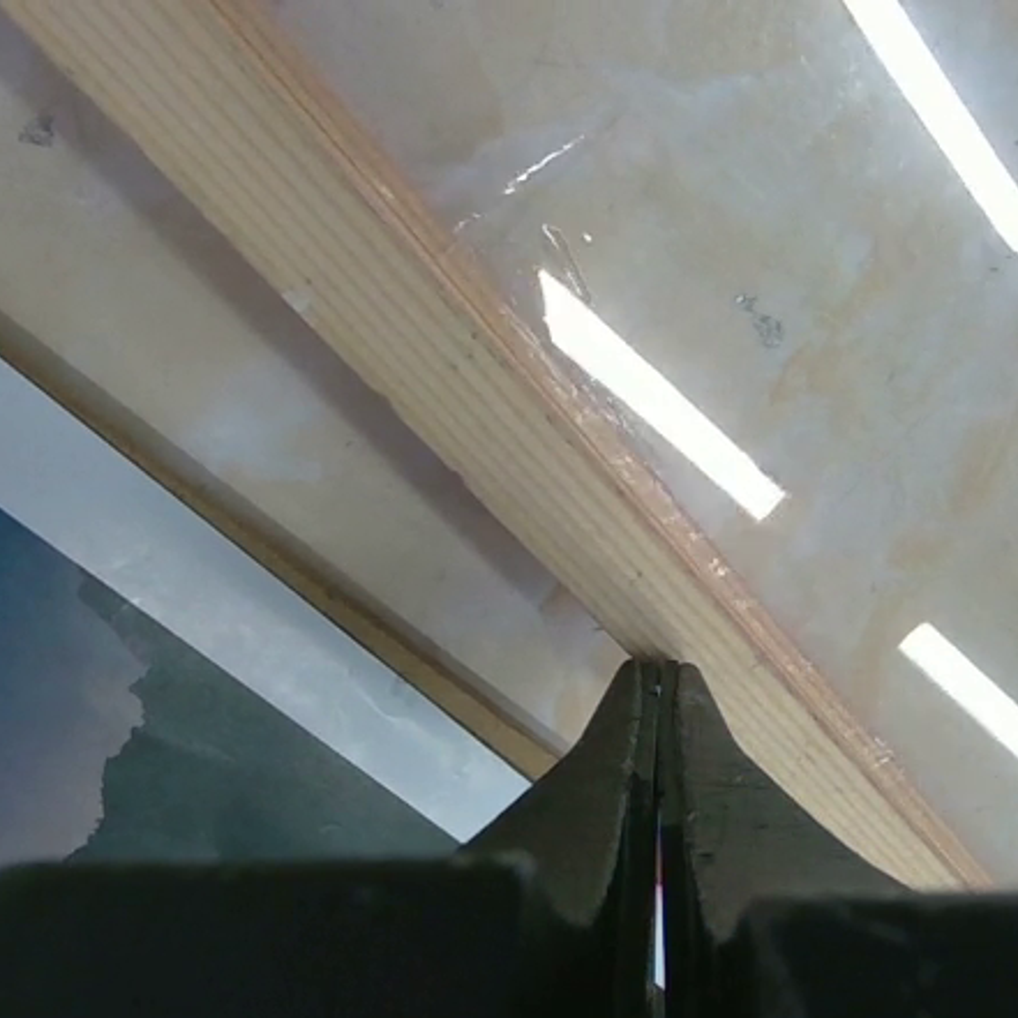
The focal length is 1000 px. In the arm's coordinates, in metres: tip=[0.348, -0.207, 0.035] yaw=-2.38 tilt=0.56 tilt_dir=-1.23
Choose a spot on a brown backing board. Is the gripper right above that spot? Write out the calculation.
Brown backing board: pixel (185, 68)
Where the gripper would land: (631, 631)
Offset right in the image ≈ -0.055 m
Offset up in the image ≈ 0.083 m
Image right, in the arm's axes = (cos(yaw), sin(yaw)) = (cos(-2.38), sin(-2.38)) = (-0.724, -0.690)
Image up, in the arm's axes = (-sin(yaw), cos(yaw)) = (0.690, -0.724)
Move = offset right * image right + offset up * image up = -0.055 * (-0.724, -0.690) + 0.083 * (0.690, -0.724) = (0.097, -0.022) m
Target = tip + move = (0.348, -0.207) + (0.097, -0.022) = (0.445, -0.229) m
Distance to move = sqrt(0.097^2 + (-0.022)^2) = 0.099 m
Lined up (within 0.02 m)? 0.099 >= 0.02, so no
